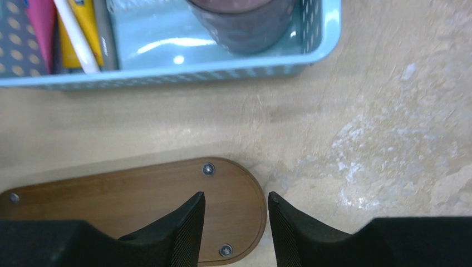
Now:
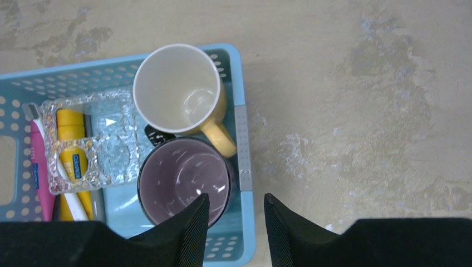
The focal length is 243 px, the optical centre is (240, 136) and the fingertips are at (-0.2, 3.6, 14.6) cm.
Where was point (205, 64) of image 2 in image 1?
out of view
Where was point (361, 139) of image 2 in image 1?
out of view
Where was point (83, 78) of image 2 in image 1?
out of view
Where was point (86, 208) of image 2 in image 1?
[93, 48]
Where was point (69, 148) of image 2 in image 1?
out of view
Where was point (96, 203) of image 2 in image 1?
[104, 40]
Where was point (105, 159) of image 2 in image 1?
out of view
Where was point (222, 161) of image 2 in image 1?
out of view
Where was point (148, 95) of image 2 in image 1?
out of view
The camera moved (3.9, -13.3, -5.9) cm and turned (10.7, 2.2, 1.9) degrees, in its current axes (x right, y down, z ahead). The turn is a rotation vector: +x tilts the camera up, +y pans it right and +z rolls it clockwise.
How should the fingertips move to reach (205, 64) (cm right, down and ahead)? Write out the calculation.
Match in image 1: out of view, so can't triangulate
Depth by eye ≈ 22.5 cm
Right of the camera = (x − centre x) × depth / focal length = (205 − 240) × 22.5 / 243 = -3.2 cm
Down from the camera = (y − centre y) × depth / focal length = (64 − 136) × 22.5 / 243 = -6.7 cm
Offset = (right, down, depth) − fingertips = (-3.2, -6.7, 22.5) − (-0.2, 3.6, 14.6) = (-3.0, -10.3, 7.9) cm
Is that point where the fingertips would close? no
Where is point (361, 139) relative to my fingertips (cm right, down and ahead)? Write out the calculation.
Match in image 1: out of view, so can't triangulate
Depth by eye ≈ 28.8 cm
Right of the camera ≈ 14.5 cm
Down from the camera ≈ 0.3 cm
Offset = (right, down, depth) − fingertips = (14.5, 0.3, 28.8) − (-0.2, 3.6, 14.6) = (14.7, -3.3, 14.2) cm
Is that point where the fingertips would close? no
